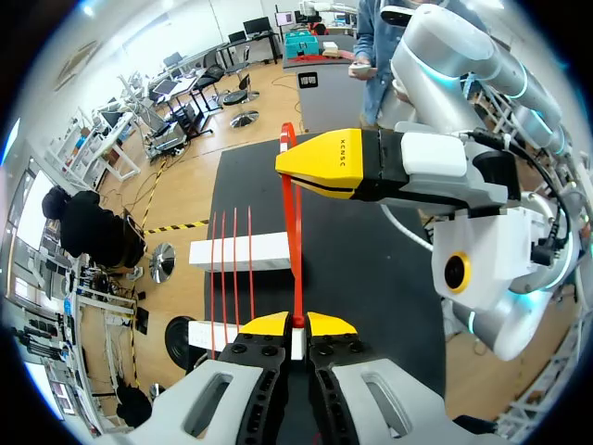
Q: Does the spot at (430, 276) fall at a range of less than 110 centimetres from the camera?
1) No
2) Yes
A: 2)
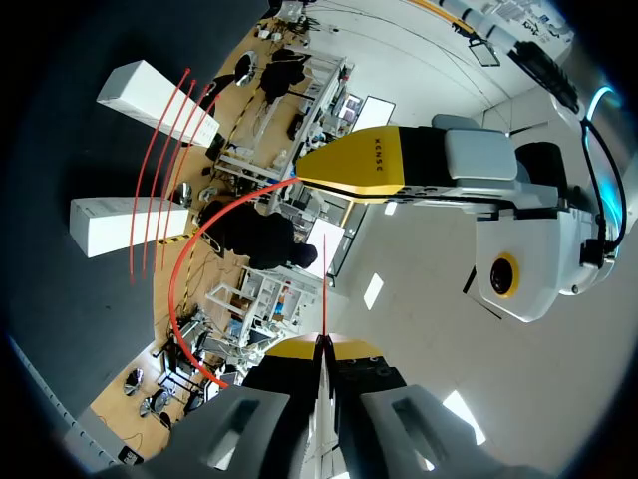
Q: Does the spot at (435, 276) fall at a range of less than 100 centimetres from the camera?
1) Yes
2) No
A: 2)
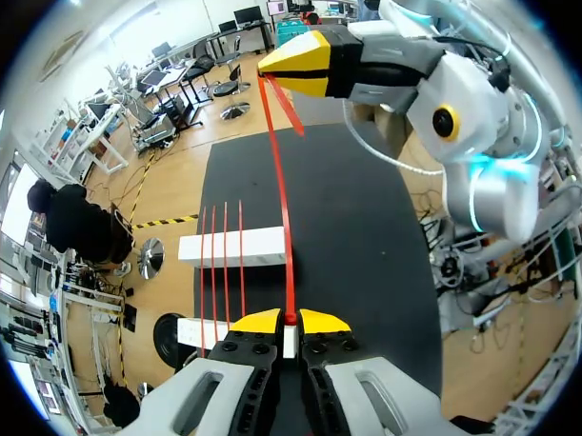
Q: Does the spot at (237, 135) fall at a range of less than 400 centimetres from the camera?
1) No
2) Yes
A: 2)
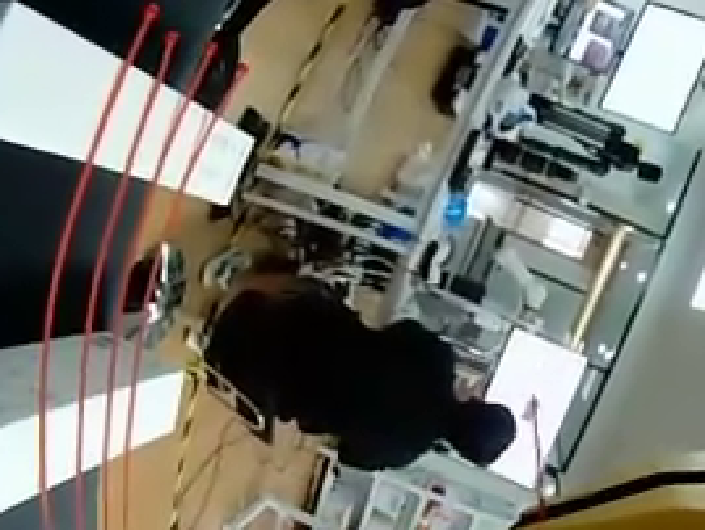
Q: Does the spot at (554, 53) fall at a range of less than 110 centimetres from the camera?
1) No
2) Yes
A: 1)
